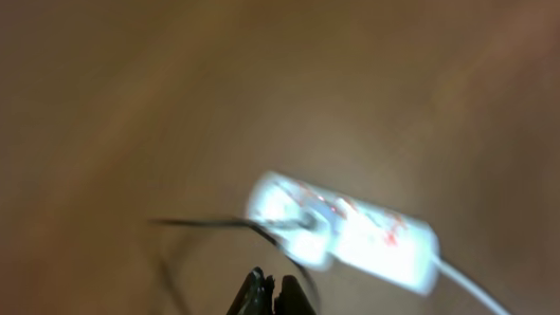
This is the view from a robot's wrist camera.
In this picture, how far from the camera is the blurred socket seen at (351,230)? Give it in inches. 14.6 in
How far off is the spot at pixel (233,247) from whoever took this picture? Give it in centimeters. 44.0 cm
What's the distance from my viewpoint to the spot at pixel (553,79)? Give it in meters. 0.357 m
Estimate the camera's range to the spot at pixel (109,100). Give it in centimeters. 55.4 cm
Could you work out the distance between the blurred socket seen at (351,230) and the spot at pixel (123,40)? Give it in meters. 0.428 m
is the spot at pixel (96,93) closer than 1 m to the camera yes
